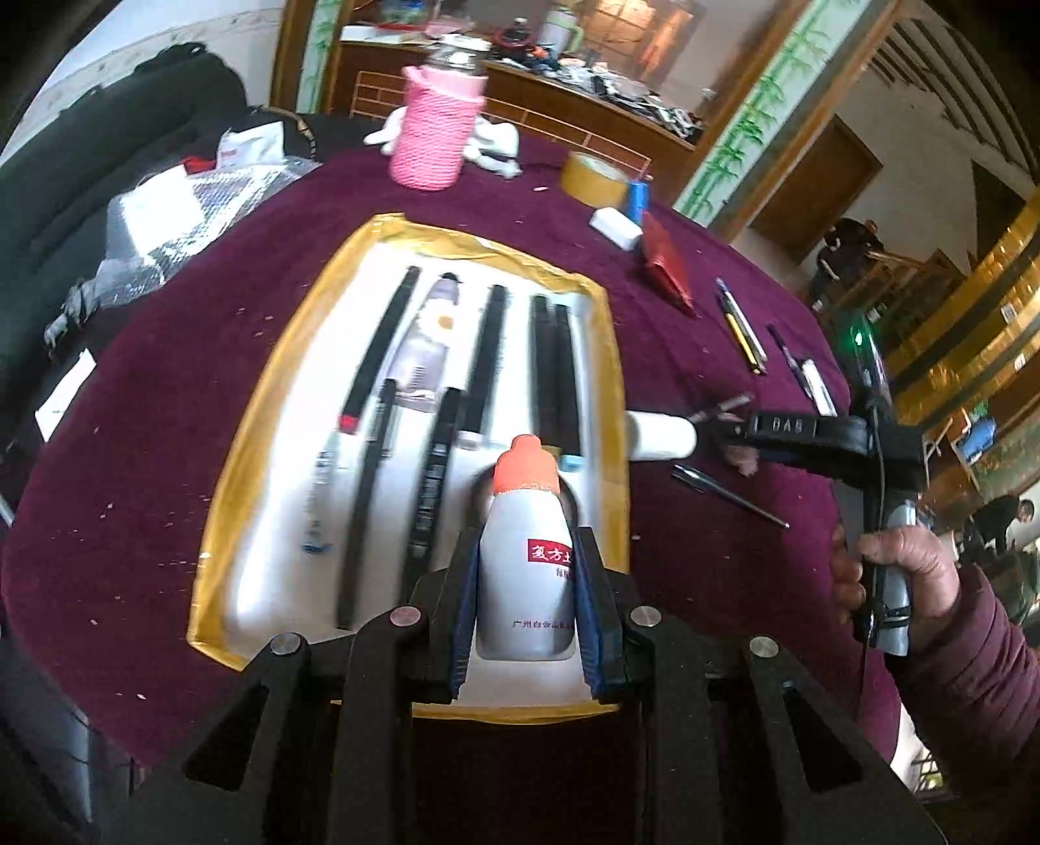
required jaw opening for the white pill bottle at pixel (525, 597) - 1.0 in
line length the tape roll at pixel (590, 180) to the white pill bottle at pixel (525, 597) - 21.3 in
depth at the white pill bottle at pixel (525, 597) - 3.7 in
